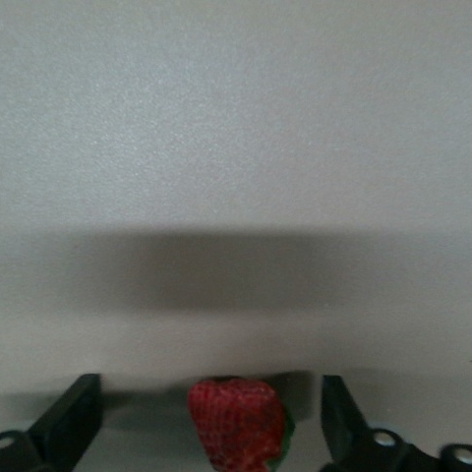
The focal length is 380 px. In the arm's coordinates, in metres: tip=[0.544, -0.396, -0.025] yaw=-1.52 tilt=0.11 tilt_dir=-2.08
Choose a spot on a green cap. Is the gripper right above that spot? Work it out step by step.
Green cap: at (286, 437)
Where the gripper would land: (212, 384)
Gap right in the picture ≈ 0.025 m
Gap up in the picture ≈ -0.002 m
Picture right, in the arm's axes = (cos(yaw), sin(yaw)) = (cos(-1.52), sin(-1.52)) = (0.051, -0.999)
Picture up, in the arm's axes = (-sin(yaw), cos(yaw)) = (0.999, 0.051)
Move = gap right × picture right + gap up × picture up = 0.025 × (0.051, -0.999) + (-0.002) × (0.999, 0.051) = (-0.001, -0.025) m
New position = tip + move = (0.544, -0.396) + (-0.001, -0.025) = (0.543, -0.421) m
Length of the move = √((-0.001)² + (-0.025)²) = 0.025 m
Lined up (within 0.02 m)? 0.025 ≥ 0.02, so no
